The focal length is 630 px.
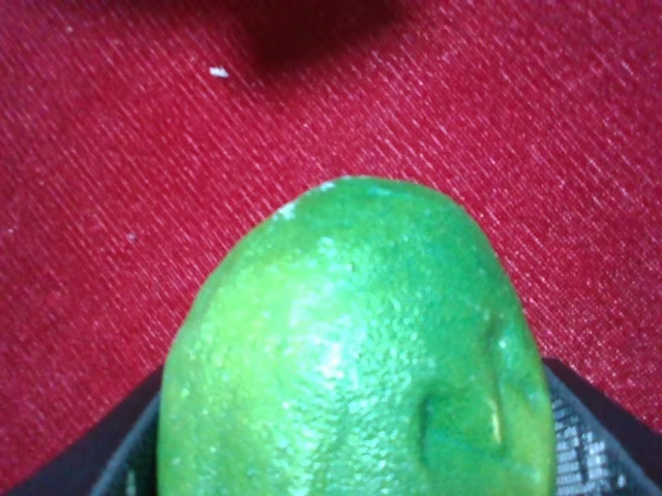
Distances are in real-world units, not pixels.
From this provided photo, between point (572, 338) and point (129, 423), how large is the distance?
90 millimetres

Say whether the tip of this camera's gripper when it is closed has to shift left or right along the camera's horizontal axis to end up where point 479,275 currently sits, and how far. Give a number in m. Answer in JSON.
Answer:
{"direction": "right", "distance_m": 0.019}

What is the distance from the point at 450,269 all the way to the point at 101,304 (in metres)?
0.093

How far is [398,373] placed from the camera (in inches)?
3.13

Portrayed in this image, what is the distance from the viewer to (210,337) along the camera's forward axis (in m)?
0.086

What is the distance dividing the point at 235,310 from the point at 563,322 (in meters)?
0.081

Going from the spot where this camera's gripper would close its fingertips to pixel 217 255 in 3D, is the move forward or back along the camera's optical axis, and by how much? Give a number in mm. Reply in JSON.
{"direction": "forward", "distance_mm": 25}

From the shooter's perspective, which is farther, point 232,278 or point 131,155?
point 131,155

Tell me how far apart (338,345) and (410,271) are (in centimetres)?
1.4

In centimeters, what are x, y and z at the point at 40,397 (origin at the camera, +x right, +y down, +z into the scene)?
(-6.8, 3.5, 14.9)

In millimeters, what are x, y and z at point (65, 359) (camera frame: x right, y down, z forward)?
(-62, 26, 149)

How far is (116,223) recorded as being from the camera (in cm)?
14.8

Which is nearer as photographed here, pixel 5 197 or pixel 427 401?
pixel 427 401

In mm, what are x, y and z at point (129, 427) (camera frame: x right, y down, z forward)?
(-34, 30, 107)

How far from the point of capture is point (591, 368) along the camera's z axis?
134 millimetres

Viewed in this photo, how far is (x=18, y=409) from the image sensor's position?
15.0 cm

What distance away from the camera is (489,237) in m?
0.138

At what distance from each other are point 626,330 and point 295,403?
3.44 inches

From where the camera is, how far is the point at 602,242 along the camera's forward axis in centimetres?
13.6

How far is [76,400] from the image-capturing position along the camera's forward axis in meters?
0.148

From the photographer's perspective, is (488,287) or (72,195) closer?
(488,287)

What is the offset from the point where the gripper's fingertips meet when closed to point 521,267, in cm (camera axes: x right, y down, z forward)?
(3.9, -2.6, 1.7)

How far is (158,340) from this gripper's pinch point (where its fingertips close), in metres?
0.050

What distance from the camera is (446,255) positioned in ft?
0.291

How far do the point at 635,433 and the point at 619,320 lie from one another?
0.045 meters
